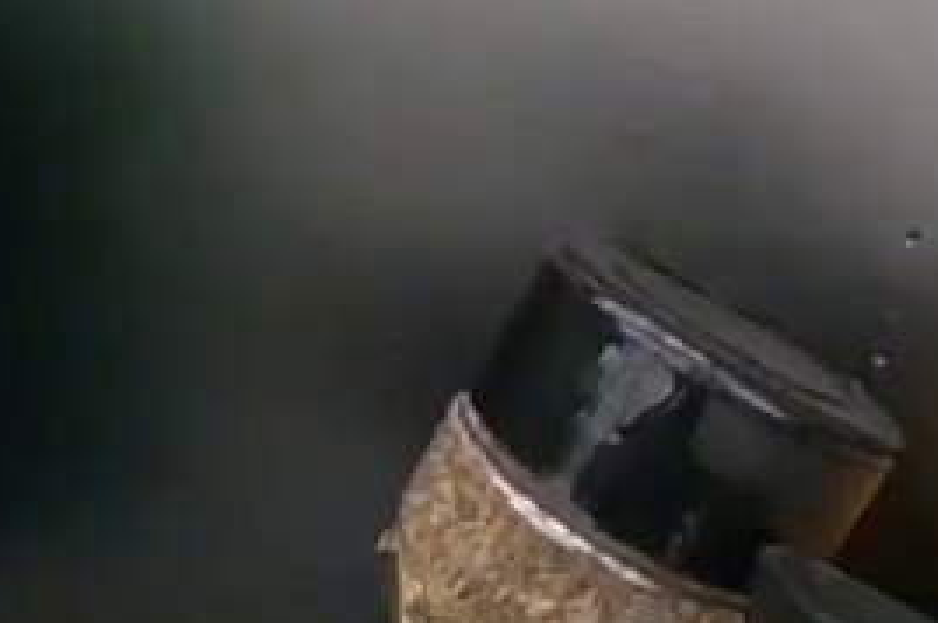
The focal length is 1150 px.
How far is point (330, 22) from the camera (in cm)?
14.9
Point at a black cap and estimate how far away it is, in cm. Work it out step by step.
Position in the image: (670, 418)
Opposite edges: (509, 327), (847, 525)
Span in the image = sqrt((847 - 509)^2 + (525 - 327)^2) = 392 px
Physical span: about 4.0 cm
Distance = focal length * physical span / span in the image = 1150 * 4.0 / 392 = 11.7 cm
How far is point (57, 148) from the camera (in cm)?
16.2
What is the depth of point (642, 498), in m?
0.109
